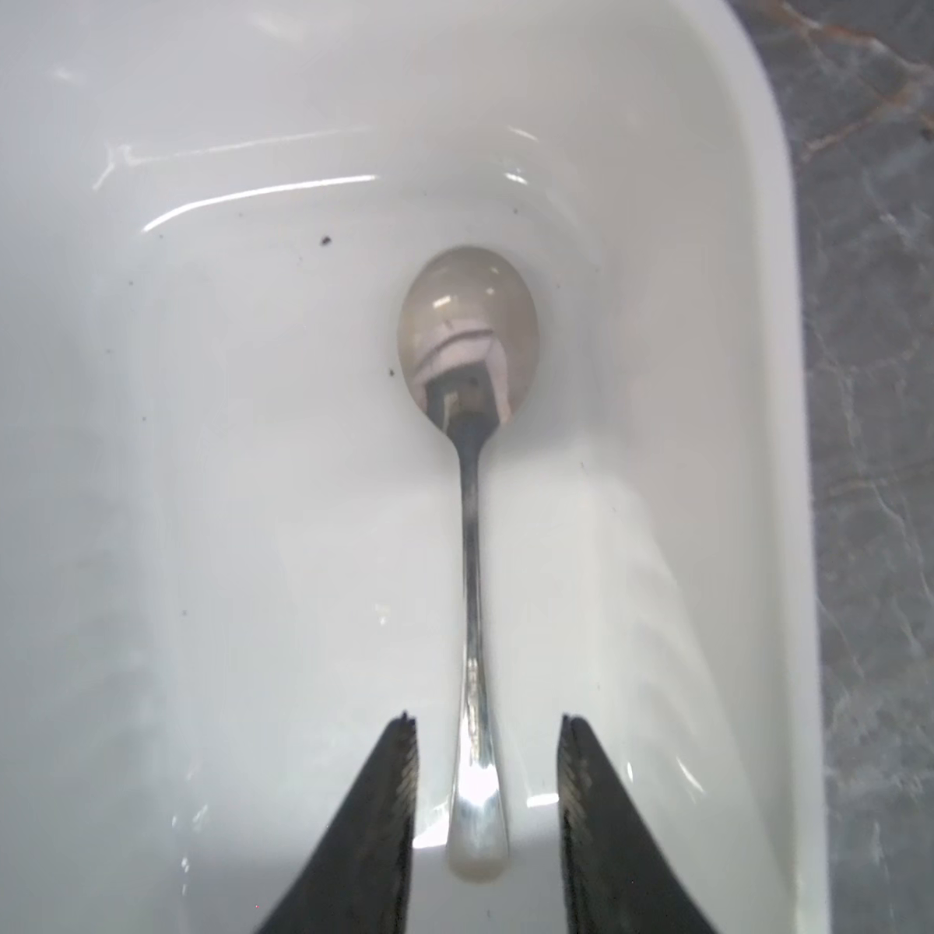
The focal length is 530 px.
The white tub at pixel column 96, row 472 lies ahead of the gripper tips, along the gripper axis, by 5.7 centimeters.
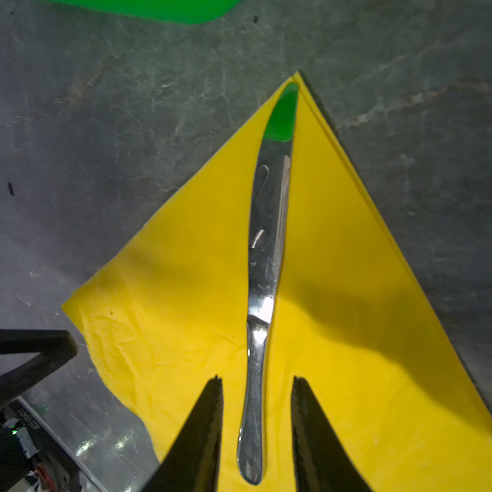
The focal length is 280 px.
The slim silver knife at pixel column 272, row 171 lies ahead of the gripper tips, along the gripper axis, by 4.8 centimeters.
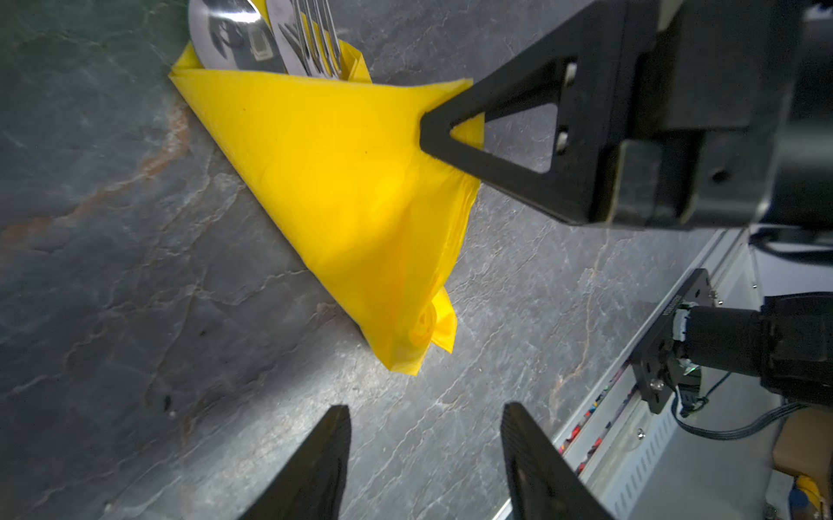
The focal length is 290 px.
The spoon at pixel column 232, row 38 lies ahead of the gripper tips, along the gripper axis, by 9.6 centimeters.
